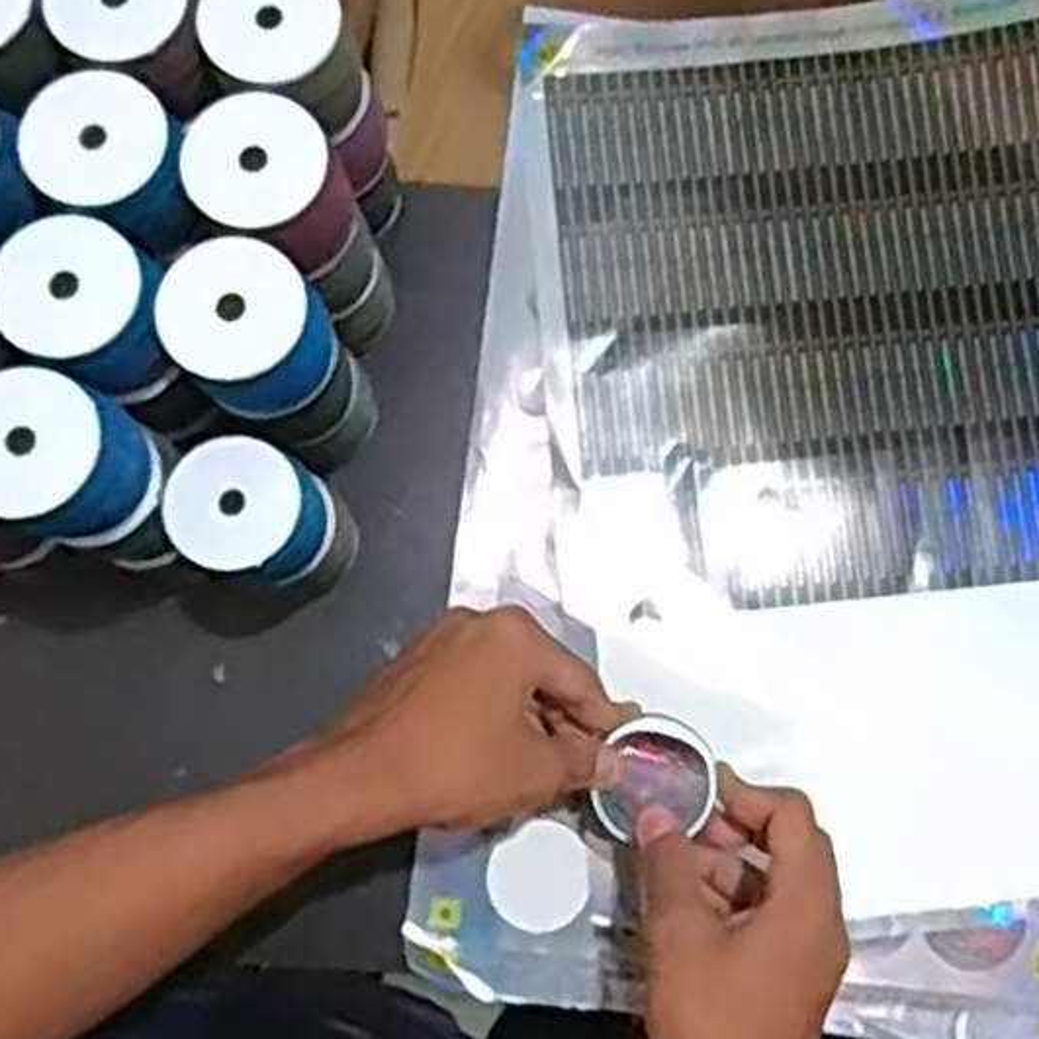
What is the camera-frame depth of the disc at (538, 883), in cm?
60.7
